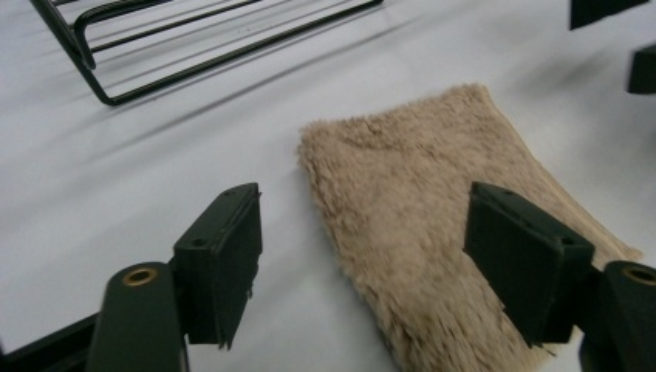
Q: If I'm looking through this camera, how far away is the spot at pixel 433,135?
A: 0.173m.
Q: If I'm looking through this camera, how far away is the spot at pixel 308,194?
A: 0.164m.
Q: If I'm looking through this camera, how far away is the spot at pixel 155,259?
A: 0.139m.
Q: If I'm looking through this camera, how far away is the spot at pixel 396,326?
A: 0.131m.
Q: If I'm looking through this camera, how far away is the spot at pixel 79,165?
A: 0.153m.
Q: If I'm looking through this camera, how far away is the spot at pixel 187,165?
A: 0.162m.
